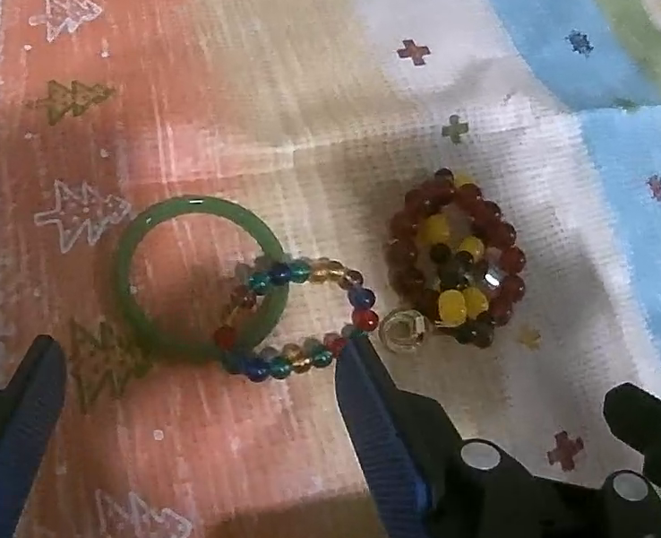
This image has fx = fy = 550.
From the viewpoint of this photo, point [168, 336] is 0.212 m away.
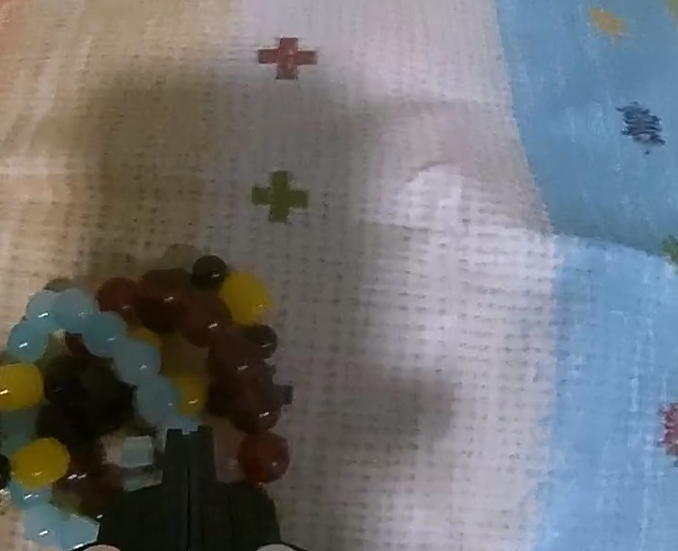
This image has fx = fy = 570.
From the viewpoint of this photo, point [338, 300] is 0.158 m away.
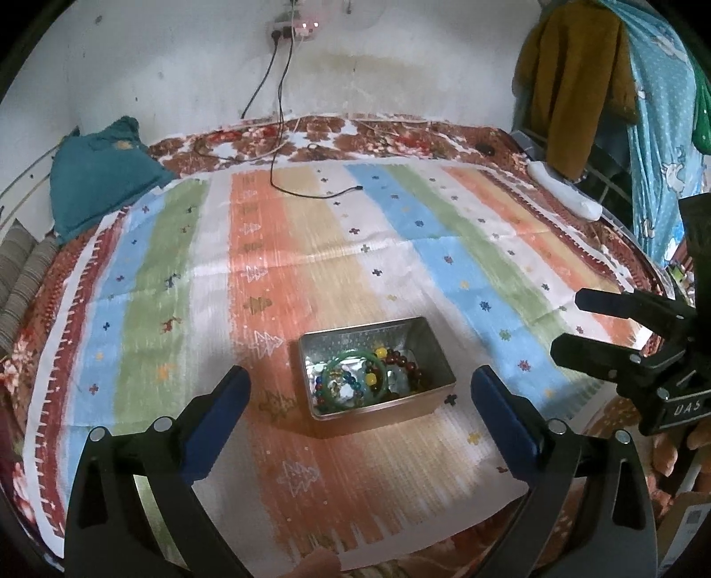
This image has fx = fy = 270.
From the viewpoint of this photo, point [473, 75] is 0.896 m away.
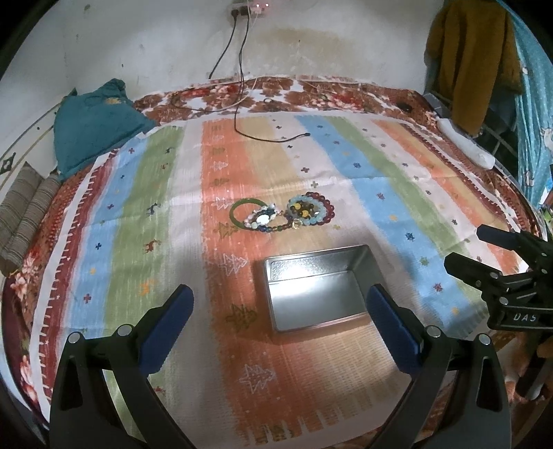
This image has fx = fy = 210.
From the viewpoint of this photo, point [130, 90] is 0.687 m away.
